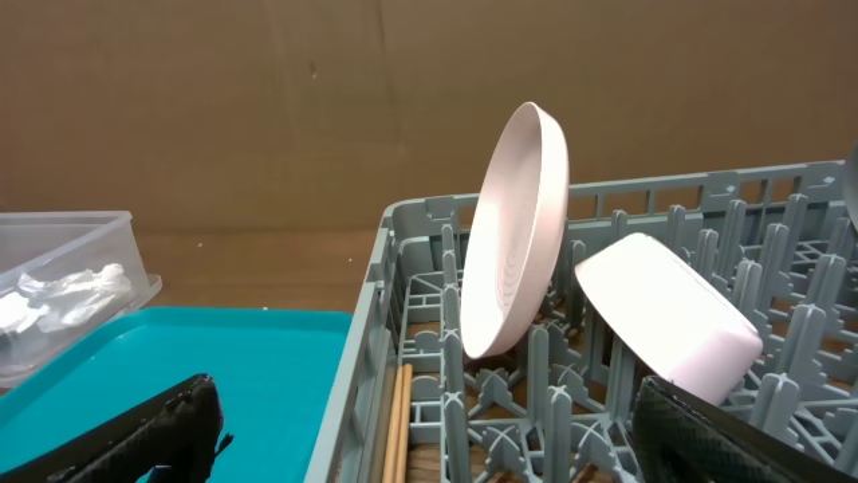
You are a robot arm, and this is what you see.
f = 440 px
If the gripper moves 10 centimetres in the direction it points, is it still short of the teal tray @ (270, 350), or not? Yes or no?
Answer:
Yes.
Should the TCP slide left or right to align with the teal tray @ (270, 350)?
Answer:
Left.
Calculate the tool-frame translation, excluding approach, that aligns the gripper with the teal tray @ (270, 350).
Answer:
15.0 centimetres left and 19.9 centimetres down.
